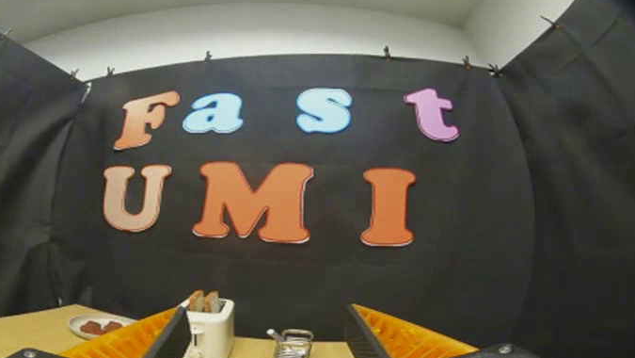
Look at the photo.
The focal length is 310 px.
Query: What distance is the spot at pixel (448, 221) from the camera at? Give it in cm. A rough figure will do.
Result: 100cm
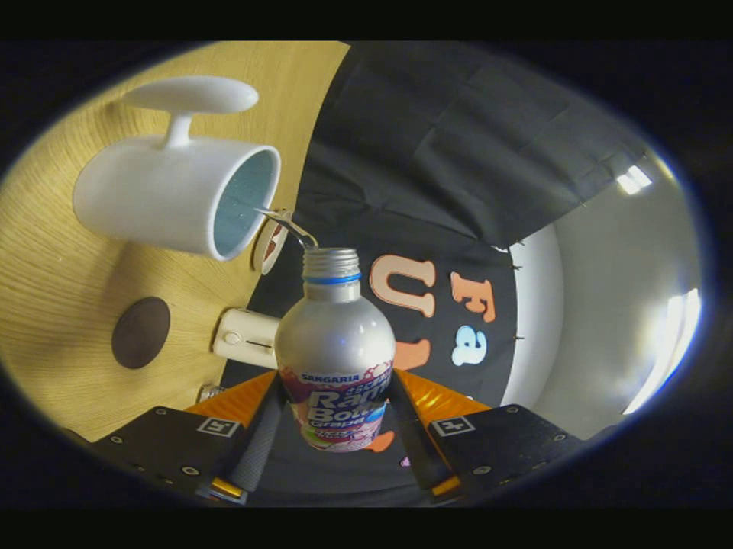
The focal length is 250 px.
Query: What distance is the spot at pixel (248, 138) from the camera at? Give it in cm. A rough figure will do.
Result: 24cm
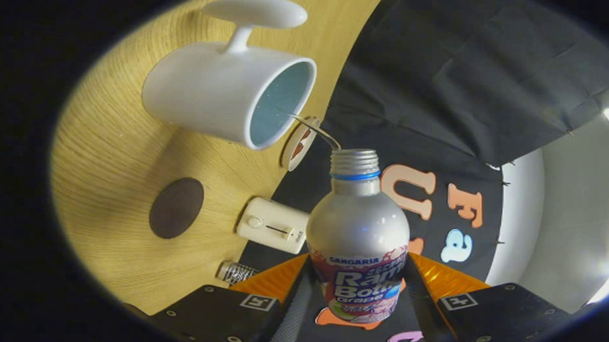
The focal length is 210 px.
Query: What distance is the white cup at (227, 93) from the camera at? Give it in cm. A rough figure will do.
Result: 6cm
